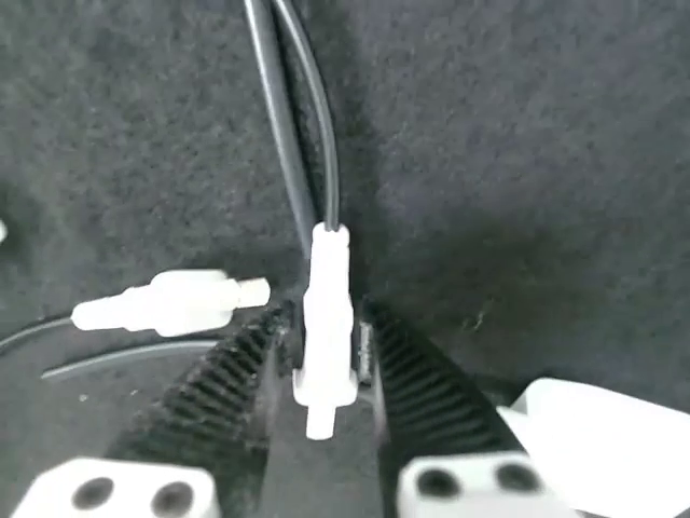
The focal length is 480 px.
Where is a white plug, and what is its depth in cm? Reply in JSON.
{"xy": [183, 301], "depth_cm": 11.0}
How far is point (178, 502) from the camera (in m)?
0.07
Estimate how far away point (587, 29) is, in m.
0.09
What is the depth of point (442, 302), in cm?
12.0
